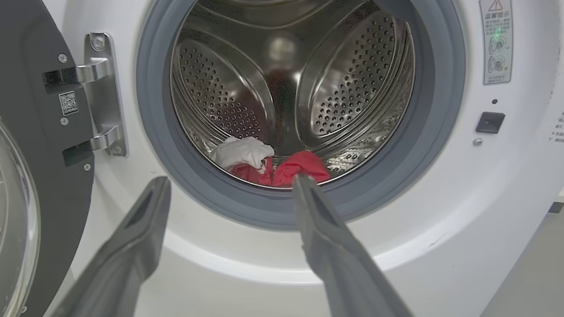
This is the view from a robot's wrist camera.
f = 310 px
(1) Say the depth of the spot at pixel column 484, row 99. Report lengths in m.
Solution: I'd say 0.341m.
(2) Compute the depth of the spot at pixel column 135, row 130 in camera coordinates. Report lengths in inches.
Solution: Approximately 13.9in.
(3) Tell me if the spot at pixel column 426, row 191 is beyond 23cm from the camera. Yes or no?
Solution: Yes
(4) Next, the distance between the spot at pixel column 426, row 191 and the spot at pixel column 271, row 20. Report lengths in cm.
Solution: Straight line: 45.3cm.
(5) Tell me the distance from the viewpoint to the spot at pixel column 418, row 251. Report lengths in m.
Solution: Roughly 0.412m.
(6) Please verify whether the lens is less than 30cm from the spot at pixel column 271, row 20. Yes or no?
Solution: No
